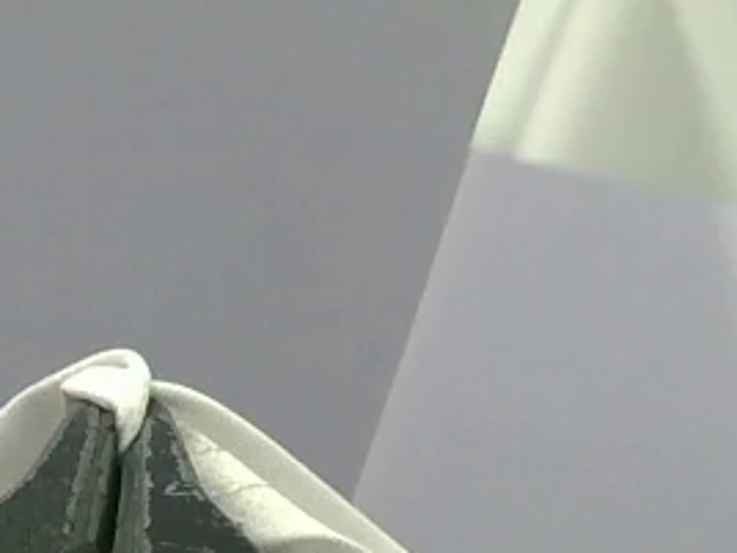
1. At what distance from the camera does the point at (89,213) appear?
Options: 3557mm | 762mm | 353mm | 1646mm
762mm
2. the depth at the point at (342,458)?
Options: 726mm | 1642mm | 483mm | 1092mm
1092mm
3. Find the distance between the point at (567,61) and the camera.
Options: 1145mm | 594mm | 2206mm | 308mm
1145mm
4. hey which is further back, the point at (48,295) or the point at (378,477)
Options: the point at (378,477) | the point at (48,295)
the point at (378,477)
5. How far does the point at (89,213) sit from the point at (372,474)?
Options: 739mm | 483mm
483mm
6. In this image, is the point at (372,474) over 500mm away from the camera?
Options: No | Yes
Yes
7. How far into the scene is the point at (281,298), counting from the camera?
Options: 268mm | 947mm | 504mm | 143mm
947mm
